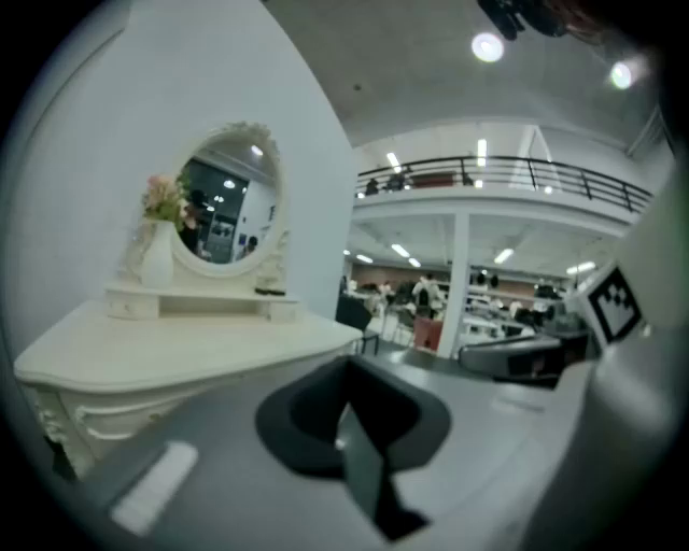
Of the surface at (440, 274) and the surface at (237, 372), is the latter farther from the camera? Answer yes or no.
Answer: No.
Of the surface at (451, 145) and the surface at (309, 272), is the latter farther from the camera? Answer yes or no.
Answer: No.
Of the surface at (459, 201) and the surface at (204, 318), is the latter farther from the camera? Answer yes or no.
Answer: No.
